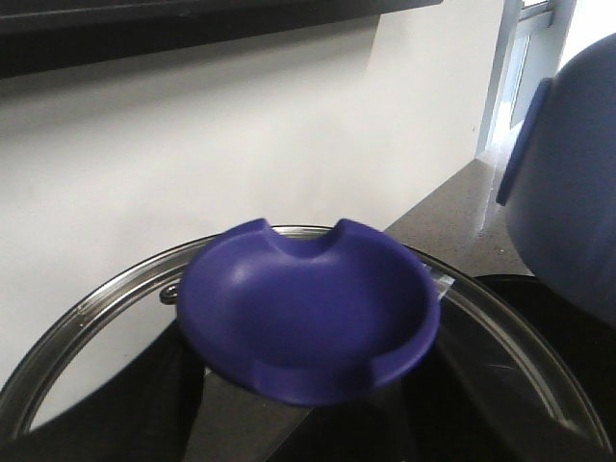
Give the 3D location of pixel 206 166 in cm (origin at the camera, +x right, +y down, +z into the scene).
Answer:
(-7.7, -3.5, 36.0)

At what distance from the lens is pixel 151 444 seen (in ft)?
0.247

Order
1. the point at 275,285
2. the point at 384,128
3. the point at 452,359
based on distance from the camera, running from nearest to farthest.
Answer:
the point at 452,359
the point at 275,285
the point at 384,128

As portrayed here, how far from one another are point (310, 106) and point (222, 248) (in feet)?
1.152

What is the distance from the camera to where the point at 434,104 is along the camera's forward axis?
2.200ft

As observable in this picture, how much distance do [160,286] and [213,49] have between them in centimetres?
20.9

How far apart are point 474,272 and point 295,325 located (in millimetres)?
527

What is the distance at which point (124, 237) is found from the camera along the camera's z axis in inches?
12.56

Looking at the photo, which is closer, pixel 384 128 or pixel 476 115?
pixel 384 128

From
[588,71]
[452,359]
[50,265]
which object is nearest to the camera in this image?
[452,359]

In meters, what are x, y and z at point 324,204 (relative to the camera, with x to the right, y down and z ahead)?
(0.018, -0.008, 0.519)

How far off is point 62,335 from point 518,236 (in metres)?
0.210

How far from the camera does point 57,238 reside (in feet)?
0.921

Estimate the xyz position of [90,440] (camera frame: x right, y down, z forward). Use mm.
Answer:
(-29, 30, 64)

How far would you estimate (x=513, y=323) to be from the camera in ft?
0.536

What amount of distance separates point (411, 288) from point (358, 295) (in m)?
0.012

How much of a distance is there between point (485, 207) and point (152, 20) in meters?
0.616

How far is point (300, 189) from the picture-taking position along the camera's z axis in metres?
0.472

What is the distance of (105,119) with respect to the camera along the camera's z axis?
282mm

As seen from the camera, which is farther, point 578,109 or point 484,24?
point 484,24

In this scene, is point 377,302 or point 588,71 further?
point 588,71

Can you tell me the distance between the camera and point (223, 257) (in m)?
0.108

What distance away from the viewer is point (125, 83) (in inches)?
11.23
